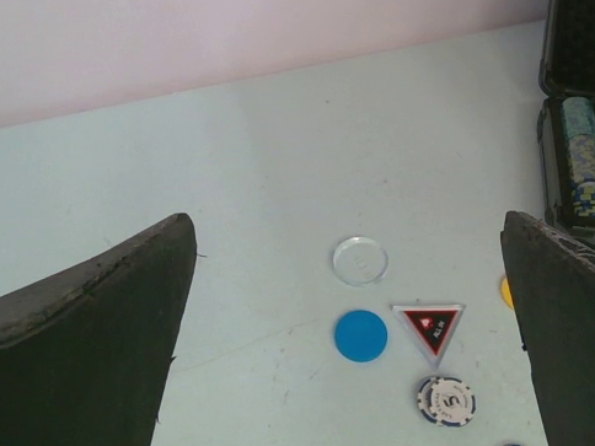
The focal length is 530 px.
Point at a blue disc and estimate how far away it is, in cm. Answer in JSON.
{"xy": [359, 336], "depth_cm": 49.7}
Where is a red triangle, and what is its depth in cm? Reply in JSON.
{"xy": [427, 327], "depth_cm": 49.9}
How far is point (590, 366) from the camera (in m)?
0.094
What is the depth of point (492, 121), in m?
0.704
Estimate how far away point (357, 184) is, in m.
0.625
